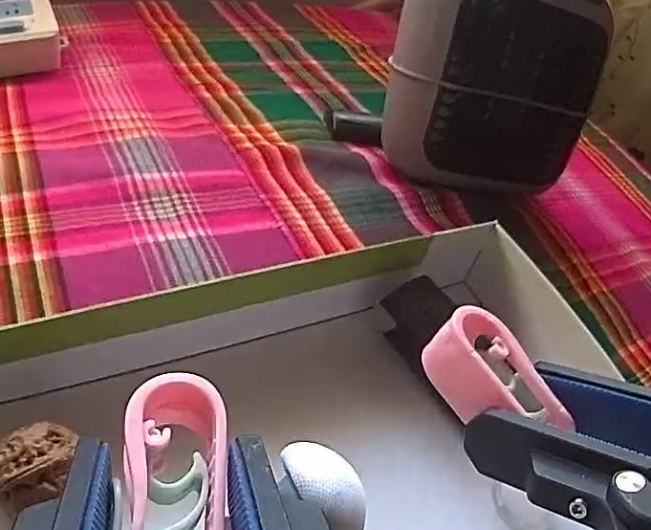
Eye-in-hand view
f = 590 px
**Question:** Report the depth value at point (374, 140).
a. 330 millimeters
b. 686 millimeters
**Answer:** a.

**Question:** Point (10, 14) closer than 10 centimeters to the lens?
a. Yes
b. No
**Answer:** b.

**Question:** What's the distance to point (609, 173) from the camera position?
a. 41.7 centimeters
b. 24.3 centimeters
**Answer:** a.

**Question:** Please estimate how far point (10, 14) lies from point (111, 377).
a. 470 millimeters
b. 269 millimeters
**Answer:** b.

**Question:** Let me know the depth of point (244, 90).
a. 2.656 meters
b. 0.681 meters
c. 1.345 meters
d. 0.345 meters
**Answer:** d.

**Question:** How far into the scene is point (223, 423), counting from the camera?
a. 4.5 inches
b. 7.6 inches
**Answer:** a.

